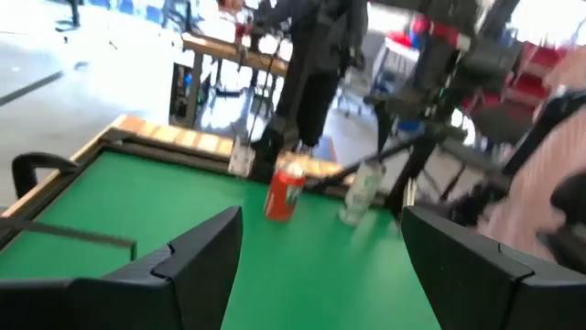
<question>What's the distance to the surface at (457, 114) from the camera position? Tell me briefly.</question>
<answer>The surface at (457, 114) is at a depth of 495 millimeters.</answer>
<question>Estimate how far from the lens the surface at (261, 248) is. Answer in a sentence.</question>
<answer>The camera is separated from the surface at (261, 248) by 565 millimeters.</answer>
<question>What's the depth to the surface at (195, 88)? Answer in a sentence.</question>
<answer>By my estimate, the surface at (195, 88) is 1891 millimeters from the camera.</answer>
<question>Work out how far the surface at (312, 230) is from the camera's viewpoint. Answer in a sentence.</question>
<answer>Seen from the camera, the surface at (312, 230) lies at a depth of 653 millimeters.</answer>
<question>distance from camera to the surface at (76, 76)? Answer in a sentence.</question>
<answer>The surface at (76, 76) lies at roughly 2706 millimeters from the camera.</answer>
<question>Depth reading at the surface at (471, 161)? Answer in a sentence.</question>
<answer>The estimated depth of the surface at (471, 161) from the camera is 756 millimeters.</answer>
<question>Depth estimate for the surface at (202, 30), please. Answer in a sentence.</question>
<answer>The image puts the surface at (202, 30) at a depth of 1920 millimeters.</answer>
